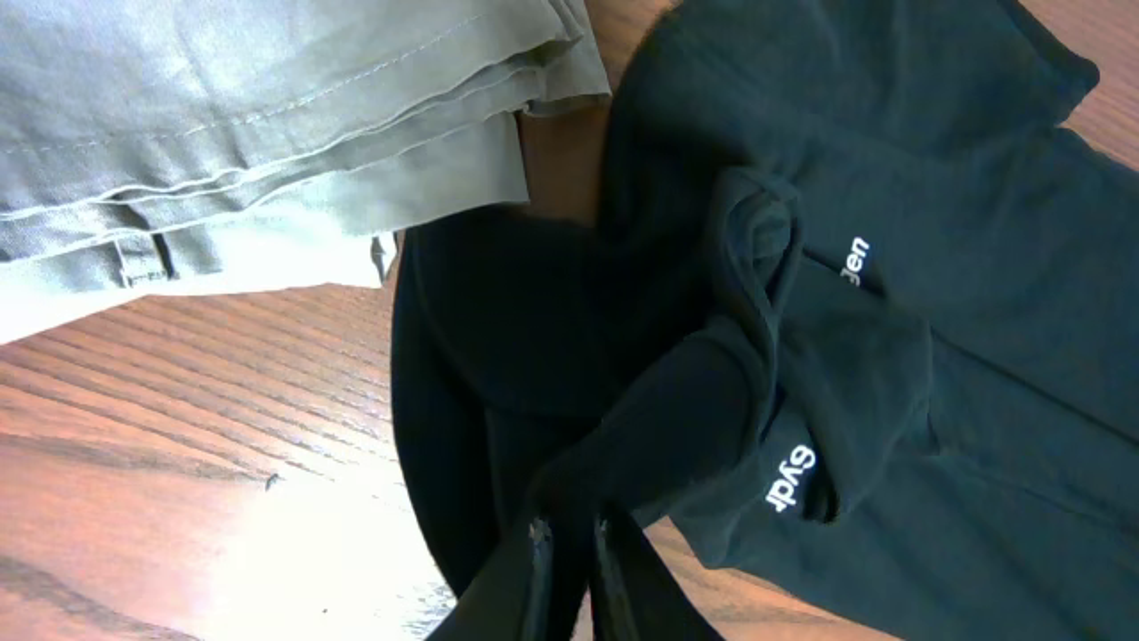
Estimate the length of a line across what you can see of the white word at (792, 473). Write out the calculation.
True span ≈ 2.9 cm
Opposite edges: (776, 508), (806, 446)
Span in pixels = √((806 - 776)² + (508 - 446)²) = 69 px
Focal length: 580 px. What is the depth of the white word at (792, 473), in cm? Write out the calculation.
Depth = focal length × true span / span in pixels = 580 × 2.9 / 69 = 24.4 cm
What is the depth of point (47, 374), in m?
0.206
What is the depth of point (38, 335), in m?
0.205
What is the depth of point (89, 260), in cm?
16.1
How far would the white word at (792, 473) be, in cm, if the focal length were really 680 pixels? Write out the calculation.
Depth = focal length × true span / span in pixels = 680 × 2.9 / 69 = 28.6 cm
